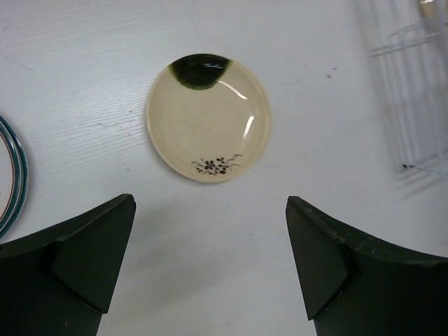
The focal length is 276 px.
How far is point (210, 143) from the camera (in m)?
0.35
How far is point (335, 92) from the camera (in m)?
0.41
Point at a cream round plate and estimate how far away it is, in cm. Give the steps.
Position in the image: (208, 117)
Edge pixels: (208, 54), (208, 182)
Span in pixels = 182 - 54 = 128 px
Actual span ≈ 15.3 cm
Depth = focal length * actual span / span in pixels = 276 * 15.3 / 128 = 33.0 cm
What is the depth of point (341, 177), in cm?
41.2
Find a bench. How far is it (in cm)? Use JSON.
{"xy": [84, 84], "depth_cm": 30.2}
